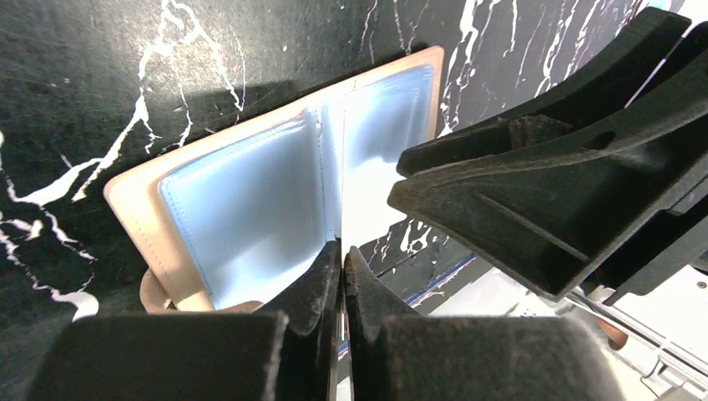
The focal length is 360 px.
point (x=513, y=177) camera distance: 5.3 inches
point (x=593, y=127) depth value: 4.8 inches
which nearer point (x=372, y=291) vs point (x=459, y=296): point (x=372, y=291)
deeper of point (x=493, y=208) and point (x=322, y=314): point (x=493, y=208)
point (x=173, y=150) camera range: 4.7 inches
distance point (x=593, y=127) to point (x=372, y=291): 3.8 inches
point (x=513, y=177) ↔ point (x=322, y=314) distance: 3.8 inches
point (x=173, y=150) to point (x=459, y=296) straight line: 16.4 inches
